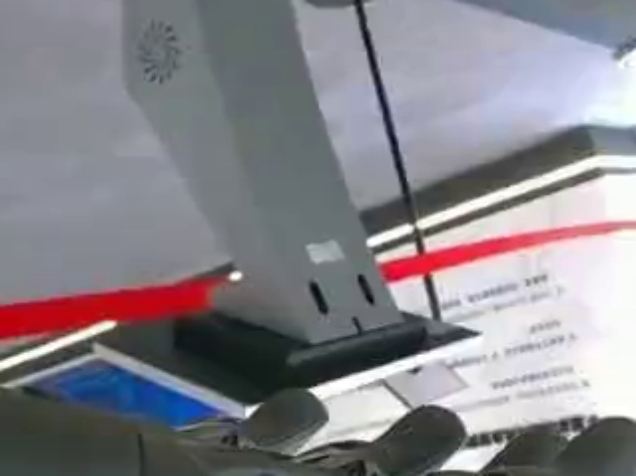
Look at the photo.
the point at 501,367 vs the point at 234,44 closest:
The point at 234,44.
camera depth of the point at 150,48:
4.3 feet.
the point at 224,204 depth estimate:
4.0 feet.
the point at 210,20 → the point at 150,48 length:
0.4 feet.
